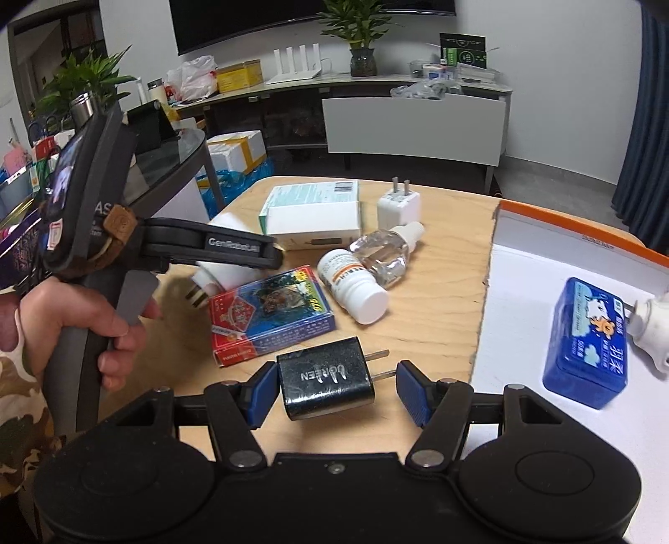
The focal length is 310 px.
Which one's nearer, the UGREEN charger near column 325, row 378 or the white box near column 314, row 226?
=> UGREEN charger
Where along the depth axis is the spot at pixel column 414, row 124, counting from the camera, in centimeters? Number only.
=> 88.4
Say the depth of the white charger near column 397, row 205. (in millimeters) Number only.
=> 271
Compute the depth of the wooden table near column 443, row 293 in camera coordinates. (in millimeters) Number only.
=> 244
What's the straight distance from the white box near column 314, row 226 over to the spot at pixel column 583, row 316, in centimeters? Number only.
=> 21.6
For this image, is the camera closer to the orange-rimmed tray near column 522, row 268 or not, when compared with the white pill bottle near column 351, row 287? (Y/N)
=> N
